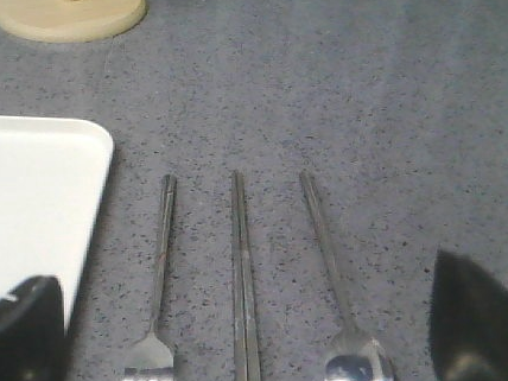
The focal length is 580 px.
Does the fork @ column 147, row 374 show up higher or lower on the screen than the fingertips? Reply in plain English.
The fork @ column 147, row 374 is lower in the image.
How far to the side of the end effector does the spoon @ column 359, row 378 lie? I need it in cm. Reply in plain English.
Something like 5.6 cm to the right.
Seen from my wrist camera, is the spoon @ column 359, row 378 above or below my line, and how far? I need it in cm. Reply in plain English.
Just 14.2 cm down.
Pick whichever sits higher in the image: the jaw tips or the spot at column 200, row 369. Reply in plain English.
The jaw tips are higher in the image.
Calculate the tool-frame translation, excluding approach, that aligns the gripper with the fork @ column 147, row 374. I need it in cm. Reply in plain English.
The offset is 5.0 cm to the left and 13.2 cm down.
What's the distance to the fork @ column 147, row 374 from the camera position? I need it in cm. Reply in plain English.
Looks like 28.8 cm.
